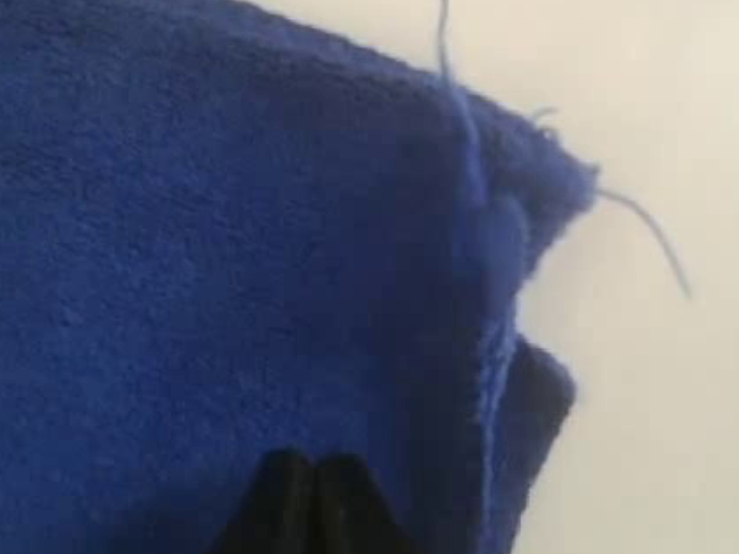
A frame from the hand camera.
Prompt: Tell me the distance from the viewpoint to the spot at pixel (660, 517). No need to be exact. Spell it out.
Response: thirteen centimetres

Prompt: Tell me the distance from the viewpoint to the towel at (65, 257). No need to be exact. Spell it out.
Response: thirteen centimetres

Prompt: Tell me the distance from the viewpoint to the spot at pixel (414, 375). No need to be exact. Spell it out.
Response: thirteen centimetres

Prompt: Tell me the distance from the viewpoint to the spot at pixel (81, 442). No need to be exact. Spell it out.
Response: thirteen centimetres

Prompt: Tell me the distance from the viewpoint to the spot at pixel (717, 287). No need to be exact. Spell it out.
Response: fourteen centimetres

